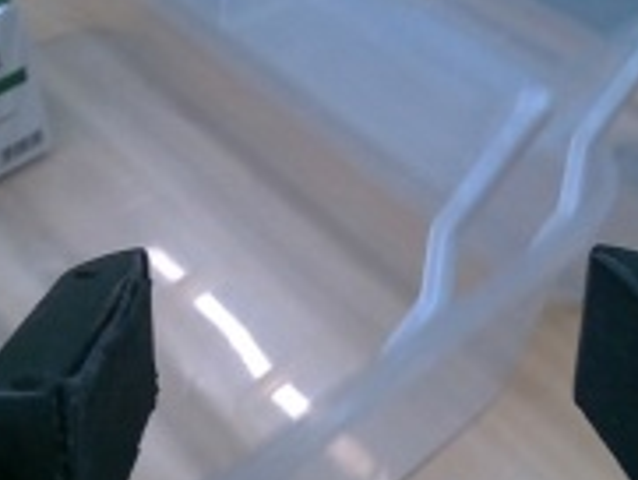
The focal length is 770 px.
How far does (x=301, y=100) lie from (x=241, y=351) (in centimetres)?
15.9

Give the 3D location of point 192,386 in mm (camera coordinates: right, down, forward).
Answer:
(-46, 53, 277)

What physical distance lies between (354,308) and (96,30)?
235mm

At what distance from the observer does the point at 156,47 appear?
0.422m

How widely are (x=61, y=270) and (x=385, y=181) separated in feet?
0.494

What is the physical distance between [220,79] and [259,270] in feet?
0.441

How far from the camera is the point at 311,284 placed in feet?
1.029

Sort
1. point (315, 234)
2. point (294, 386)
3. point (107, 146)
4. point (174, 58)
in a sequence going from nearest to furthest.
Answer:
1. point (294, 386)
2. point (315, 234)
3. point (107, 146)
4. point (174, 58)

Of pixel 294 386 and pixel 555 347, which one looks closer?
pixel 294 386

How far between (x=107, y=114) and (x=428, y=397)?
212 millimetres

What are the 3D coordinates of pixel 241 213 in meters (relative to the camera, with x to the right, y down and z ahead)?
(-0.034, -0.012, 0.339)

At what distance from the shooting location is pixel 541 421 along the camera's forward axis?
279 millimetres

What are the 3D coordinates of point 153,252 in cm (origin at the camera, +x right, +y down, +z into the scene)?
(-6.9, 0.5, 31.9)

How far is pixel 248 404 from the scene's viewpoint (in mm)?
274

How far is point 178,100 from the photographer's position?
391 millimetres

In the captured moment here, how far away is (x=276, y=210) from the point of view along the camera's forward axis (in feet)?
1.122

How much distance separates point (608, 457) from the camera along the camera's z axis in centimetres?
27.1

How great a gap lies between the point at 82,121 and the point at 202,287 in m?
0.122

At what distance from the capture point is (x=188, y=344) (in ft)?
0.949

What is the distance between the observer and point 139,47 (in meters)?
0.421

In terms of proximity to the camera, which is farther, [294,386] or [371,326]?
[371,326]

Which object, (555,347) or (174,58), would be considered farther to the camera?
(174,58)

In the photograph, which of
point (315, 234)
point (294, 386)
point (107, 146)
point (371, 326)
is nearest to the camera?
point (294, 386)
